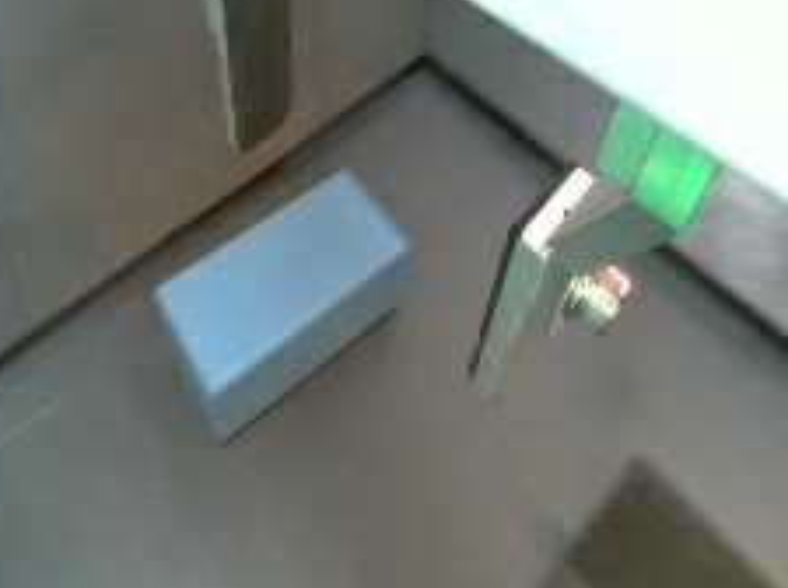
<question>what length is the small light blue-grey rectangular block
No need to be exact. Tell me briefly.</question>
<answer>104 millimeters.</answer>
